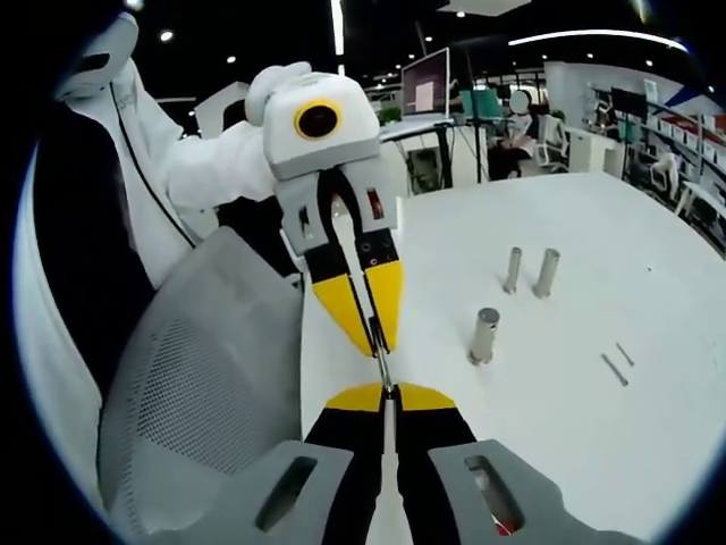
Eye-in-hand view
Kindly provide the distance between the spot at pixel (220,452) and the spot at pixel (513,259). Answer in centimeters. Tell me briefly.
~36.9 cm

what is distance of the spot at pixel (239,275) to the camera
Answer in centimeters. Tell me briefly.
It's about 28.3 cm away.

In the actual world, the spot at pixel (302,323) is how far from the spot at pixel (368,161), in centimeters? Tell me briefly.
Estimated: 23.7 cm.

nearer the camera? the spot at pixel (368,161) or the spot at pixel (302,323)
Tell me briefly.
Going with the spot at pixel (368,161).

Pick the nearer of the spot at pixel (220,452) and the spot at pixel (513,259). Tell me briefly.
It's the spot at pixel (220,452).

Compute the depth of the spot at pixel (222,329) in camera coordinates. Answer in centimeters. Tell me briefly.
Looks like 22.4 cm.

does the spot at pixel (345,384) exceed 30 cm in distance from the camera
No.

